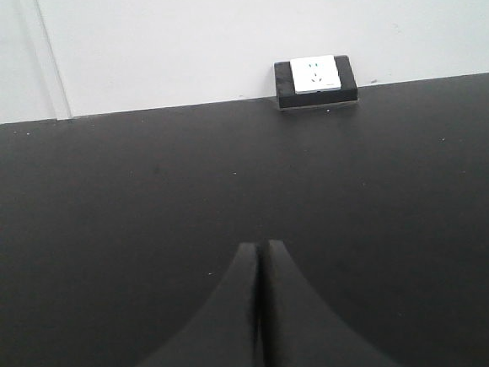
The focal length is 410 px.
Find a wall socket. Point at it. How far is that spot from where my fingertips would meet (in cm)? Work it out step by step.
Where the fingertips would meet: pixel (261, 267), depth: about 12.0 cm
Wall socket: pixel (315, 74), depth: about 80.0 cm
Ahead = object depth - fingertip depth = 80.0 - 12.0 = 68.0 cm
Right of the fingertips: about 10.6 cm
Down from the fingertips: about -20.3 cm
Total distance = sqrt(ahead^2 + right^2 + down^2) = sqrt(68.0^2 + 10.6^2 + (-20.3)^2) = 71.8 cm
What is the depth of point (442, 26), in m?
0.828
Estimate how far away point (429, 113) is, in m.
0.690
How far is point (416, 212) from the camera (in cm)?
43.3
